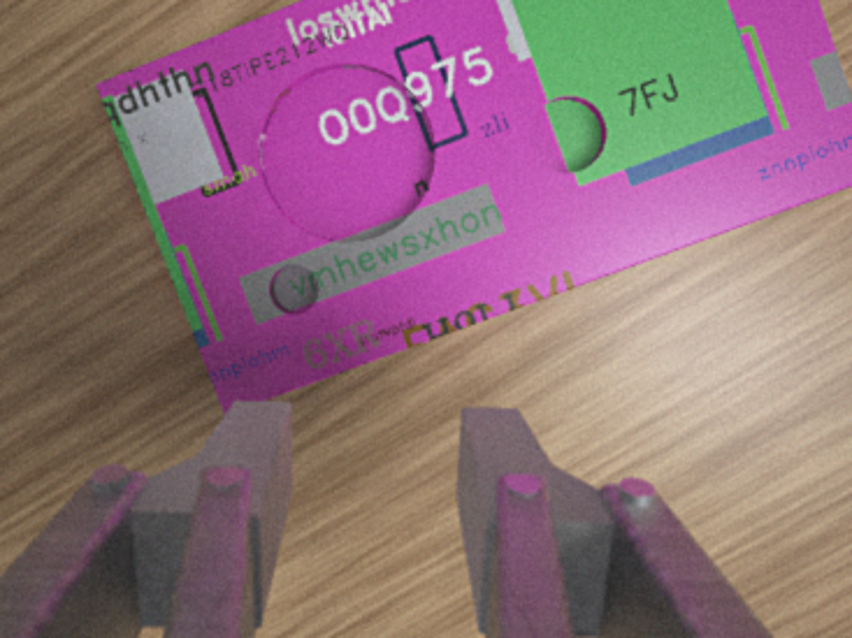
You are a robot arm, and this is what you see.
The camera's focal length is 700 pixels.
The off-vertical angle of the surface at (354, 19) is 90°.
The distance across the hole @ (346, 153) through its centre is 44 millimeters.
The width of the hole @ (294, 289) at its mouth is 13 millimeters.
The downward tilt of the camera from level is 83°.
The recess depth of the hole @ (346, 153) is 5 millimeters.
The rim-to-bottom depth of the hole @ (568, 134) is 5 millimeters.
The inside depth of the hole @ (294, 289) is 6 millimeters.
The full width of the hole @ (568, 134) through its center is 19 millimeters.
